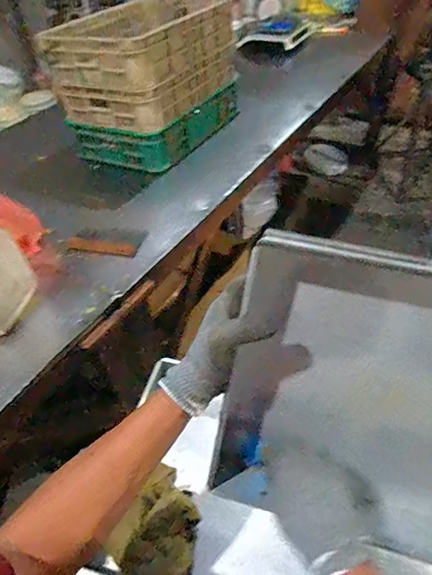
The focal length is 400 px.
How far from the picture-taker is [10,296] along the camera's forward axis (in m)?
0.894

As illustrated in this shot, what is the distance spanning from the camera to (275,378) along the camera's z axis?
1.651 ft

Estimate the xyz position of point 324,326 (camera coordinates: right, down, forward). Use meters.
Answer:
(0.132, 0.047, 0.482)

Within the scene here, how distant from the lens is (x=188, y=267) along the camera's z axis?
1.092 meters

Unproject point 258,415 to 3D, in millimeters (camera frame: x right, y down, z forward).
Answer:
(55, 165, 513)

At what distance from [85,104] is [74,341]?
872 mm

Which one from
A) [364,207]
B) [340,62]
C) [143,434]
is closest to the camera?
[143,434]

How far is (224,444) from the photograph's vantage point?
0.515 metres

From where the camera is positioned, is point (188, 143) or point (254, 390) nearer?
point (254, 390)

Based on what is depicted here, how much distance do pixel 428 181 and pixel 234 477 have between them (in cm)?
232.8

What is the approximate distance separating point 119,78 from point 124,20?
64.5 centimetres

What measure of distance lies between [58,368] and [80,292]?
0.708 ft

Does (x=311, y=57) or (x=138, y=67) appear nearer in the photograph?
(x=138, y=67)

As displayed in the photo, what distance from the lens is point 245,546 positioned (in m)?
0.599

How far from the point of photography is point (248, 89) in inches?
86.59

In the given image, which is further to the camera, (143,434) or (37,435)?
(37,435)

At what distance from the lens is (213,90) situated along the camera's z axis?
1433mm

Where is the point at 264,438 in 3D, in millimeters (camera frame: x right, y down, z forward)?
(63, 196, 514)

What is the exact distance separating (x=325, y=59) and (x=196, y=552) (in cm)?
240.4

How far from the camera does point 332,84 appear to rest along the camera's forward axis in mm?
2035

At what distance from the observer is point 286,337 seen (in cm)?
48.9

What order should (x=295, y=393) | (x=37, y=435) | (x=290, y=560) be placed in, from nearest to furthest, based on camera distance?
(x=295, y=393)
(x=290, y=560)
(x=37, y=435)

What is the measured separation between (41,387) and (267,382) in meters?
0.538
